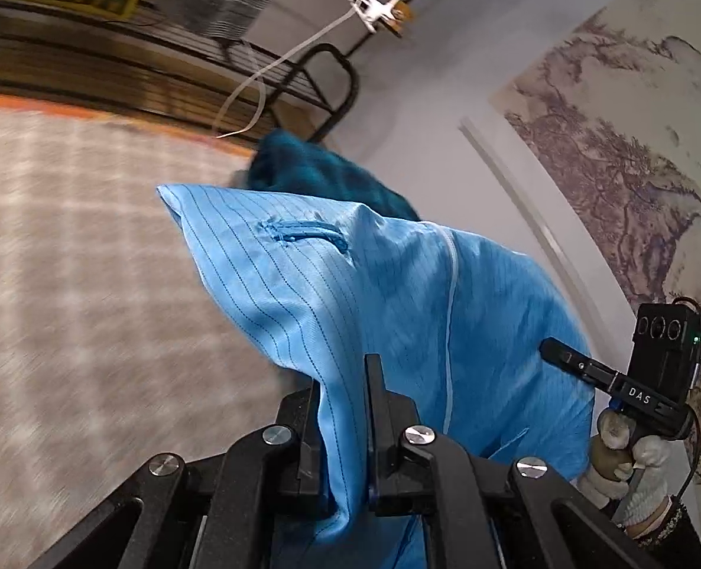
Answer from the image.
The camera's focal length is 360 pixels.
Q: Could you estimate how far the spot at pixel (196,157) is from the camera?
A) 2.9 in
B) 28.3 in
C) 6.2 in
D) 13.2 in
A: D)
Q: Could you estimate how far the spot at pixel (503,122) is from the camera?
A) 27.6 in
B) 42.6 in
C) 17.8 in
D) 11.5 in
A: B)
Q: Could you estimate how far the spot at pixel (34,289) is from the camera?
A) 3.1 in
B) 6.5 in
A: B)
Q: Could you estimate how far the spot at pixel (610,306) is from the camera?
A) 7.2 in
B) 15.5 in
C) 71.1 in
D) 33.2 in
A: D)
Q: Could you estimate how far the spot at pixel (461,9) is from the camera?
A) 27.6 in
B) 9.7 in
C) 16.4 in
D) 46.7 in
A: D)
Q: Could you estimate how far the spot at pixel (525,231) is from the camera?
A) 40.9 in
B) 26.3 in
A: A)
